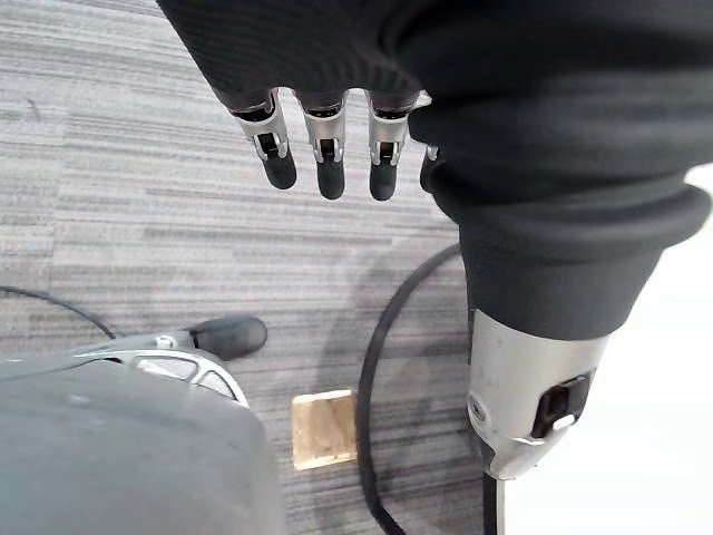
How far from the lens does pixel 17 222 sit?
1.570 feet

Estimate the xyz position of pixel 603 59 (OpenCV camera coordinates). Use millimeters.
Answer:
(29, -27, 42)

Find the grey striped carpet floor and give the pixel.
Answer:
(113,212)

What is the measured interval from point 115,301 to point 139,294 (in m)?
0.032

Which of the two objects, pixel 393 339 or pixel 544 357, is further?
pixel 393 339

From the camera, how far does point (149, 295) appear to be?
1.682 feet

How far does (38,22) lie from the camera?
52.4 centimetres

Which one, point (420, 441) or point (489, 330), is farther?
point (420, 441)

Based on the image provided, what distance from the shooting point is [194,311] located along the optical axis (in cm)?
52.7

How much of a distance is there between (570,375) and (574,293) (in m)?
0.023

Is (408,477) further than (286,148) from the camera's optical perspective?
Yes

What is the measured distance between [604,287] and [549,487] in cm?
26.4

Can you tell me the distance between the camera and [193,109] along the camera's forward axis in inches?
22.51

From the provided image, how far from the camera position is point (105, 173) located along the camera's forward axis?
1.708ft

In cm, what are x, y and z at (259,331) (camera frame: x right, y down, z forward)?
(-17.0, 8.3, 52.9)

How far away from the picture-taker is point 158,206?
0.534 m

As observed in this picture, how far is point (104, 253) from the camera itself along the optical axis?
0.504 meters

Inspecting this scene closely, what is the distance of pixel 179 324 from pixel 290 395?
0.666ft
